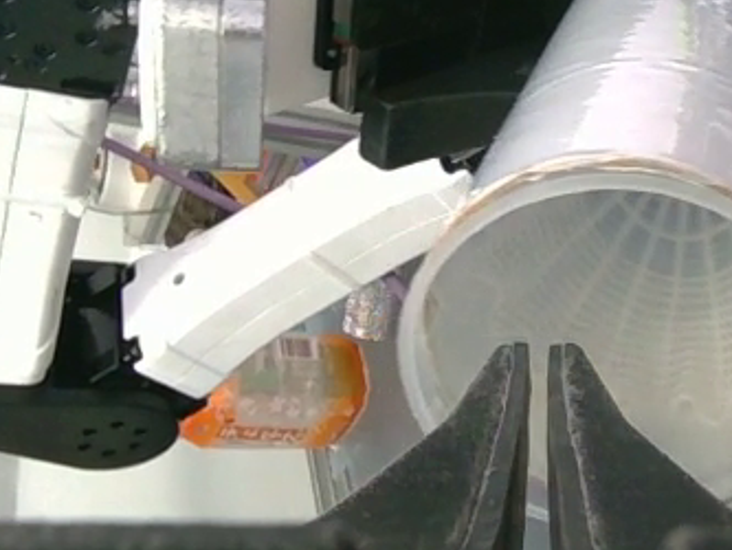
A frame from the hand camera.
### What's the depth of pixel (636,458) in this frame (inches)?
3.6 inches

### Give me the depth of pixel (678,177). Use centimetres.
12.9 centimetres

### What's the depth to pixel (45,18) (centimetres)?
31.9 centimetres

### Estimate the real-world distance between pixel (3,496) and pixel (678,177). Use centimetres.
228.0 centimetres

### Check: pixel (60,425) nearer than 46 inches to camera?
yes

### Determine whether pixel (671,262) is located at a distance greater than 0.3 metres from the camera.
no

